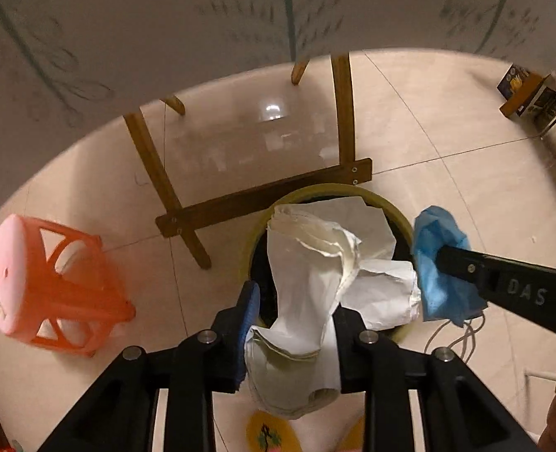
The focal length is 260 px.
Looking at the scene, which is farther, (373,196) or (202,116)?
(202,116)

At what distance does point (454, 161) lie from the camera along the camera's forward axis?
65.5 cm

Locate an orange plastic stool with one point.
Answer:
(62, 291)

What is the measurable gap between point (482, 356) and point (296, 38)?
29.75 inches

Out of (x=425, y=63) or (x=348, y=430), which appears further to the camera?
(x=425, y=63)

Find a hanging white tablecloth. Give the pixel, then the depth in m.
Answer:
(174, 21), 0.054 m

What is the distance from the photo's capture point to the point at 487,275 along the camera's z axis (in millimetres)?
115

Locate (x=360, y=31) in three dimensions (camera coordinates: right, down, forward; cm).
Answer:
(2.8, -6.9, 6.8)

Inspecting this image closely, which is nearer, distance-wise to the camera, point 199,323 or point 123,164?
point 199,323

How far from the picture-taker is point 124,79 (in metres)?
0.07

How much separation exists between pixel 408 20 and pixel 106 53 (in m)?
0.11

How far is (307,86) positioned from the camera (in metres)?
0.81

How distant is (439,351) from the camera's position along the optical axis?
66 mm

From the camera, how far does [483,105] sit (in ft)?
2.43

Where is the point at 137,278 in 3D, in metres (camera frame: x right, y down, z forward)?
(-0.389, 0.146, 0.622)

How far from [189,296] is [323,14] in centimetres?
63.4

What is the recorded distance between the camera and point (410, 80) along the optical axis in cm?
79.6

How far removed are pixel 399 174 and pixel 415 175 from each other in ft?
0.17

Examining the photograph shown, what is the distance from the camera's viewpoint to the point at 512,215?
22.40 inches
